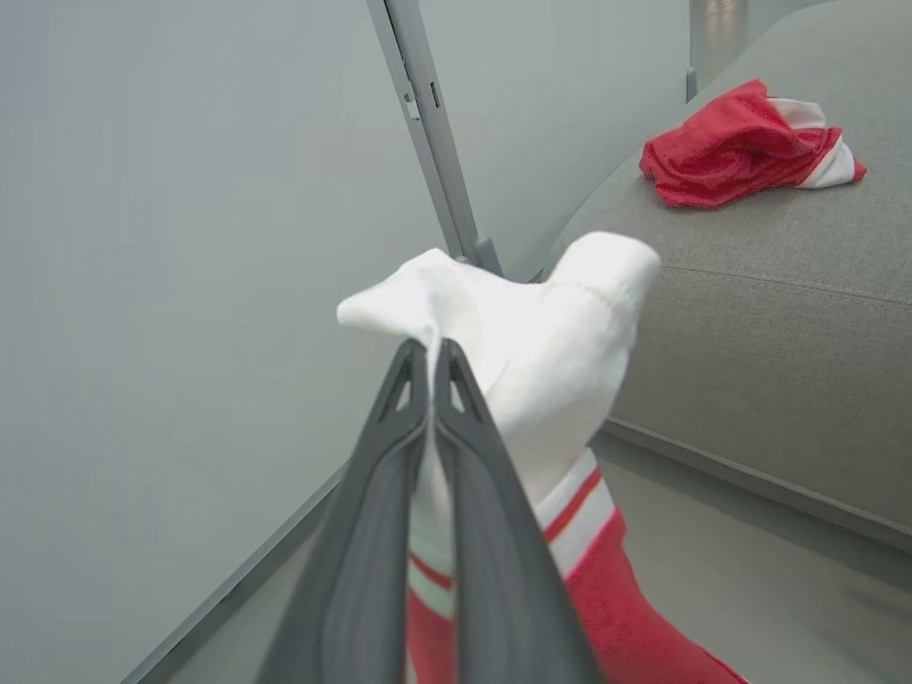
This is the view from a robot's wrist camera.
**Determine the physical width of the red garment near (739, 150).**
approx. 10.0 cm

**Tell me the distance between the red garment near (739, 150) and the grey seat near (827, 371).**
approx. 21.5 cm

